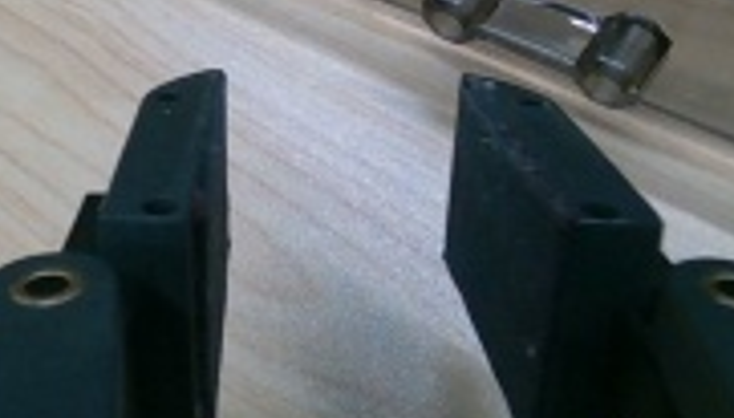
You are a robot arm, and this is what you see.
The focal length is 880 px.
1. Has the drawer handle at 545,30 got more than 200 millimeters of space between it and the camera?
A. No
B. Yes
A. No
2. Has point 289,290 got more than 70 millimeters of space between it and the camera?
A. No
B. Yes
B. Yes
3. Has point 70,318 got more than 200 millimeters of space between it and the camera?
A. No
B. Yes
A. No
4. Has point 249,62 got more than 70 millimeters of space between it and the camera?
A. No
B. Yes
B. Yes
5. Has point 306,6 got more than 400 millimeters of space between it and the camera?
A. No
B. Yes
A. No
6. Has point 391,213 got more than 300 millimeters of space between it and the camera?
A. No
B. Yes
A. No
